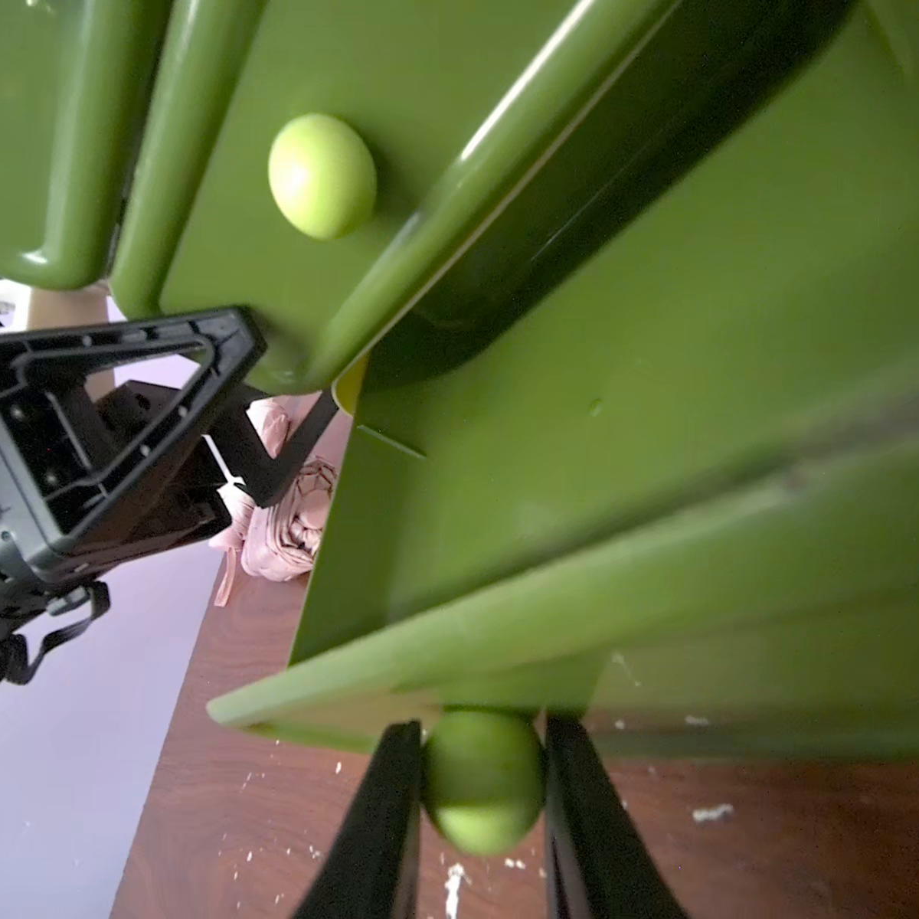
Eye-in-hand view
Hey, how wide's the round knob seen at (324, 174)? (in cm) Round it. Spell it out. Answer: two centimetres
